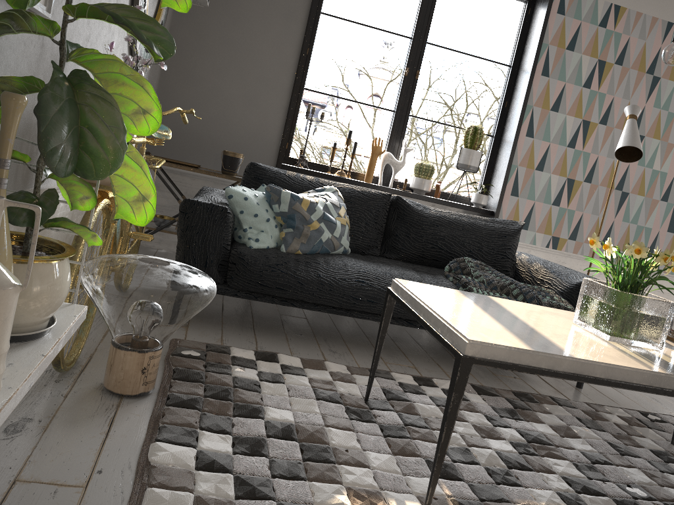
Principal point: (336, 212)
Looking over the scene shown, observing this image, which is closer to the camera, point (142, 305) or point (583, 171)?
point (142, 305)

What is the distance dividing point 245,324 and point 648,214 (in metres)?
3.76

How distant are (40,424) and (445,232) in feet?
7.73

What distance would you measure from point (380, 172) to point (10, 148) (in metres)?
3.72

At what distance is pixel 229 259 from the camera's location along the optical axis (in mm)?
2754

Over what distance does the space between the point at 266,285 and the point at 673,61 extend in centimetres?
183

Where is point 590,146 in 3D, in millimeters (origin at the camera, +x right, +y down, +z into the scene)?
(2077, -540, 4778)

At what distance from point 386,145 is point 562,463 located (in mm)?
2994

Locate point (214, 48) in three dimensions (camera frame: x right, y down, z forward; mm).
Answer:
(-873, -1170, 4141)

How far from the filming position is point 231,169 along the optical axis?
12.8 feet

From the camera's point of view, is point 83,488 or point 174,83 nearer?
point 83,488

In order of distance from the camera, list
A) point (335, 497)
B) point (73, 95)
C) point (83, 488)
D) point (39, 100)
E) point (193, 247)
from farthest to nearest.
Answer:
1. point (193, 247)
2. point (335, 497)
3. point (83, 488)
4. point (73, 95)
5. point (39, 100)

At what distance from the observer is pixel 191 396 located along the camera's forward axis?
1937 mm

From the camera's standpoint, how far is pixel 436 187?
15.2 feet

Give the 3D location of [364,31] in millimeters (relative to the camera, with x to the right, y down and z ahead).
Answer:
(1687, -10916, 35116)

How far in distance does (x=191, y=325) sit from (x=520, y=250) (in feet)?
9.87

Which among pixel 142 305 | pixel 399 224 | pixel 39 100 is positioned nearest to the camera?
pixel 39 100

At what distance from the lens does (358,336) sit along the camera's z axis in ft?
10.3

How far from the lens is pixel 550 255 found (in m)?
4.83

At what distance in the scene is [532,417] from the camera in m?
2.48

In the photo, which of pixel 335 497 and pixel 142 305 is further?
pixel 142 305

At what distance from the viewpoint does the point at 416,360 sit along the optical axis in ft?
9.75

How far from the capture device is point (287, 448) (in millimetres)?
1752
